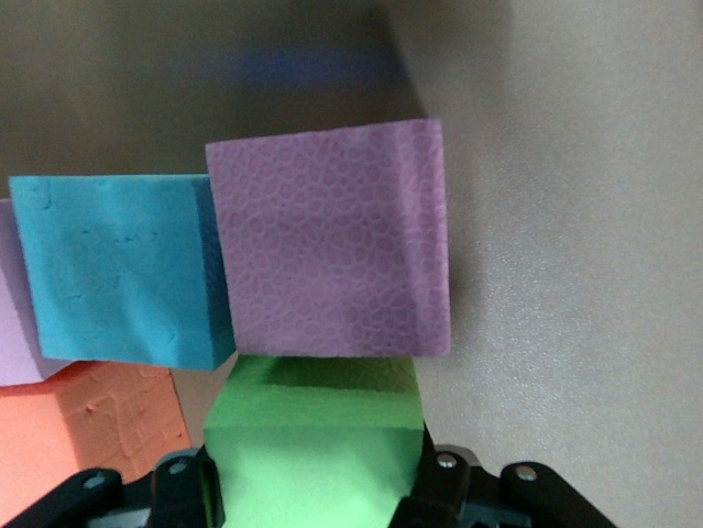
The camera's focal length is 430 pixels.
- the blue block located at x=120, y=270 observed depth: 0.124 metres.
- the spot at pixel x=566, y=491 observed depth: 0.098 metres.
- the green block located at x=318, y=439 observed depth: 0.110 metres.
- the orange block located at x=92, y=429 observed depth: 0.154 metres.
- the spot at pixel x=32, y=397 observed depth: 0.141 metres.
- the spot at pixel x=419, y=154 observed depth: 0.100 metres.
